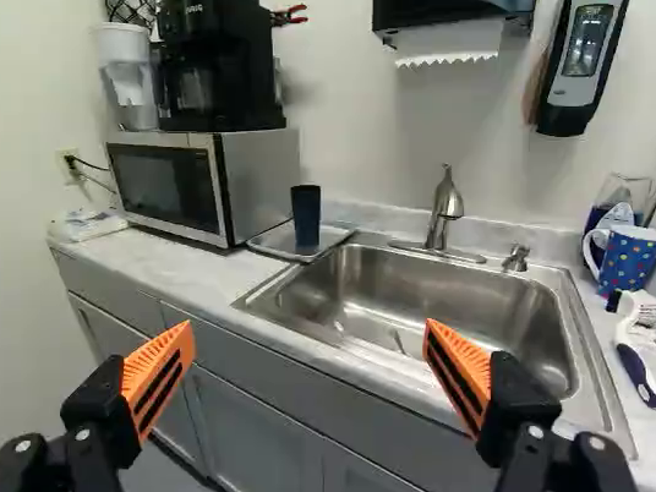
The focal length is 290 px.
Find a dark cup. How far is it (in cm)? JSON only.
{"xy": [307, 195], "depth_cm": 80.6}
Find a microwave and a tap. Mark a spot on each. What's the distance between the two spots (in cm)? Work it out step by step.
Microwave: pixel (214, 189), depth ≈ 73.5 cm
Tap: pixel (513, 262), depth ≈ 73.2 cm
Offset in the image plane ≈ 77.6 cm
Depth offset = 73.5 - 73.2 = 0.3 cm
Straight-line distance = √(offset in the image plane² + depth offset²) = √(77.6² + 0.3²) = 77.6 cm
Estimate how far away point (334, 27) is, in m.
0.838
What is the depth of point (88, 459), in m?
0.096
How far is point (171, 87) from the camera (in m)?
0.844
